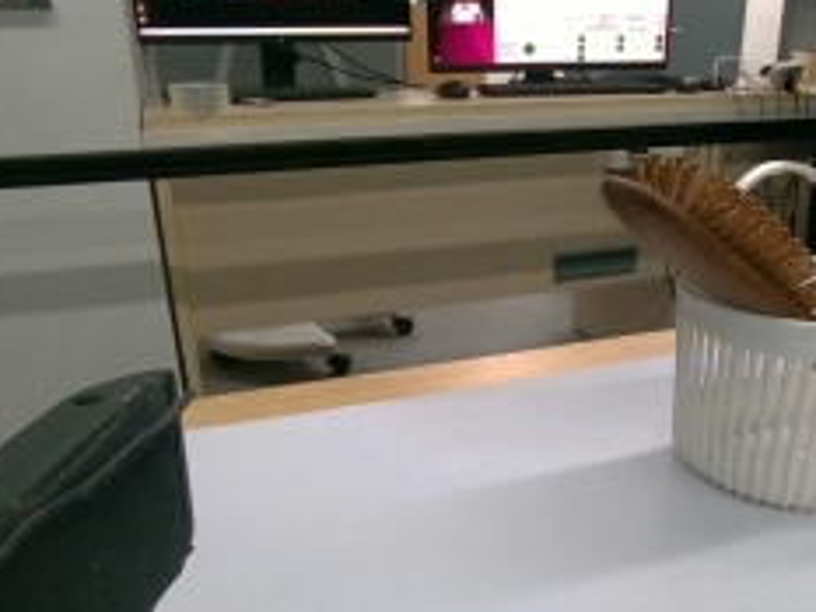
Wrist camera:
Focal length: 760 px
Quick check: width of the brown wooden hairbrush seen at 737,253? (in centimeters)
I'd put it at 4.8 cm.
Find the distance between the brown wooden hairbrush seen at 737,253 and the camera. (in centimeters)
Around 33.3 cm.
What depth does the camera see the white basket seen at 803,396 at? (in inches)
I'd estimate 13.8 in.
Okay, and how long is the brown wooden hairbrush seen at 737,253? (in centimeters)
I'd guess 10.6 cm.
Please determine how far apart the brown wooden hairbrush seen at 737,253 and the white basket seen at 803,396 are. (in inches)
3.0 in
